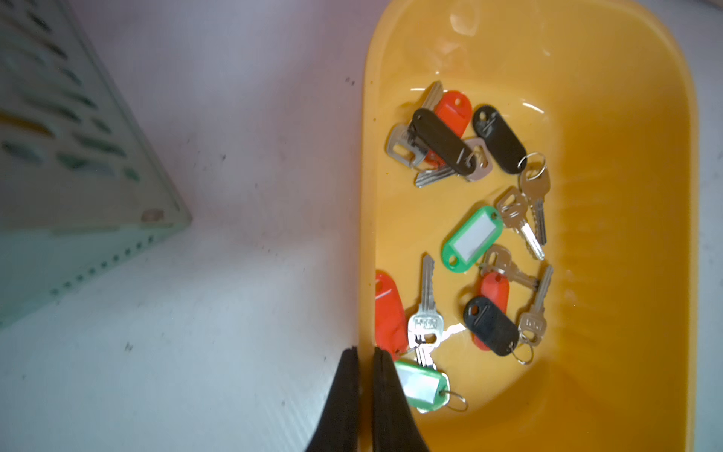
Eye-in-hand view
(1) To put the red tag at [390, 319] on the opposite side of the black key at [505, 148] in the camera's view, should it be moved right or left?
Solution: right
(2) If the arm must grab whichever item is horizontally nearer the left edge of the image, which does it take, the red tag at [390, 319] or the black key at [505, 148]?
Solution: the red tag
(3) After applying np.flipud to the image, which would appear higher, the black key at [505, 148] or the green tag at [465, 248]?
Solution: the green tag
